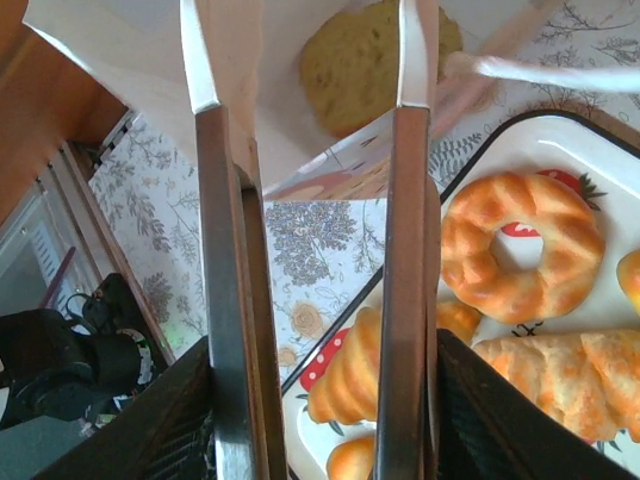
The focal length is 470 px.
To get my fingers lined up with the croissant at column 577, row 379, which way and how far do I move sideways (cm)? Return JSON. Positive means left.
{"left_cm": -14.7}
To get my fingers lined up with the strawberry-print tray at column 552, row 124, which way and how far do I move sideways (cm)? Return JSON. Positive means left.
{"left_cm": -16.5}
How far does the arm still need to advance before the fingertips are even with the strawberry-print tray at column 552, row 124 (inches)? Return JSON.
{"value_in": 9.7}
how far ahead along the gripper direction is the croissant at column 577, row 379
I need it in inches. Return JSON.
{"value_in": 4.6}
